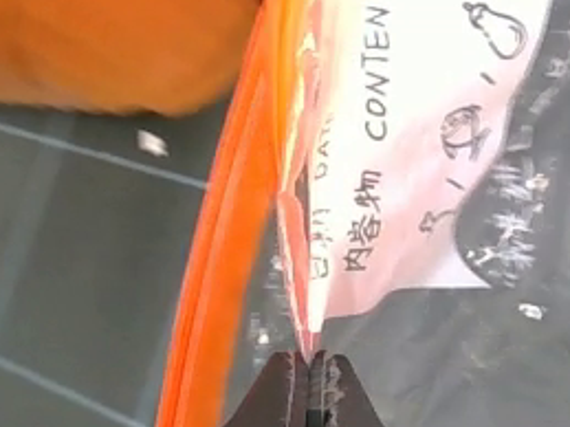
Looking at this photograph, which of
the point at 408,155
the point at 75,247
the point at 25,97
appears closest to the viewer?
the point at 408,155

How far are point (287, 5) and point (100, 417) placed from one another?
0.28 meters

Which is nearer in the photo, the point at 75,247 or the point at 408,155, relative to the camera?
the point at 408,155

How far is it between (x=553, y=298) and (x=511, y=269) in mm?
18

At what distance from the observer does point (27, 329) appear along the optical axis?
1.354ft

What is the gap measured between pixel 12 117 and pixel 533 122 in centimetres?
26.8

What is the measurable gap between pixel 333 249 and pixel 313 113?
0.02 meters

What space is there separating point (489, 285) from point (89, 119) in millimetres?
218

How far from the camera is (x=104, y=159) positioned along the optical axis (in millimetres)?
416

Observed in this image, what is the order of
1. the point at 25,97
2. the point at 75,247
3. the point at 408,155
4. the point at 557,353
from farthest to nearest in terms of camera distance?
the point at 75,247 → the point at 25,97 → the point at 557,353 → the point at 408,155

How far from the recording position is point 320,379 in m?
0.13

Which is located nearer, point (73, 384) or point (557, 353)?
point (557, 353)

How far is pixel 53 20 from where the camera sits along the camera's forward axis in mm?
303

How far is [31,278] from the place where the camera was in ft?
1.38

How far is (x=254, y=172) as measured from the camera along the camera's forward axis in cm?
14.7

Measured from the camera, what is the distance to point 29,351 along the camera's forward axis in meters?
0.41

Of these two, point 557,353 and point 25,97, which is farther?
point 25,97

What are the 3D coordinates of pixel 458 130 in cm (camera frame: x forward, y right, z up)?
(14.8, 3.0, 1.4)

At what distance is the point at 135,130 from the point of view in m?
0.41

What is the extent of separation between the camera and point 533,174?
0.31 m

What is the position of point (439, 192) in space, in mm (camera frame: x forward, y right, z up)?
(146, 26, 3)

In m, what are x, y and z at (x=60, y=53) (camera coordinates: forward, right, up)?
(0.322, -0.081, 0.057)

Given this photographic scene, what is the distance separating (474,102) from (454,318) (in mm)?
173
